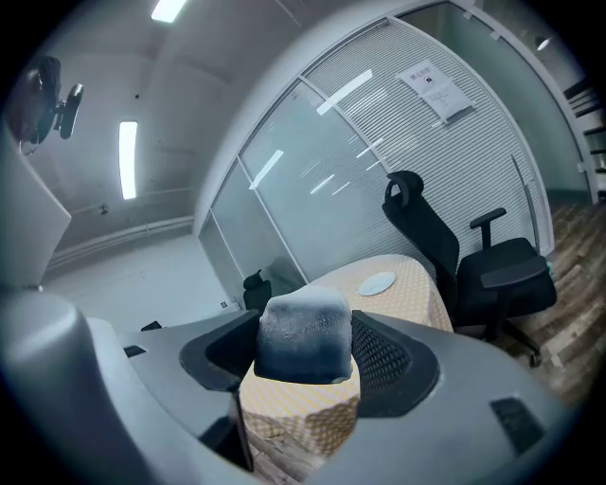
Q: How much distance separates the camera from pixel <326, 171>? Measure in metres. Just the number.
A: 1.036
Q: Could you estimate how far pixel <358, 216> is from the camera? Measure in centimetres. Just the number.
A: 100.3
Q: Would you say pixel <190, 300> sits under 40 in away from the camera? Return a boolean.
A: false
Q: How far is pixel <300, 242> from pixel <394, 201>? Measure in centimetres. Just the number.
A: 89.9
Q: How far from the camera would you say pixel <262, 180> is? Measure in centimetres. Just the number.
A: 137.7
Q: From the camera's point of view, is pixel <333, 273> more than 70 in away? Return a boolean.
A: false
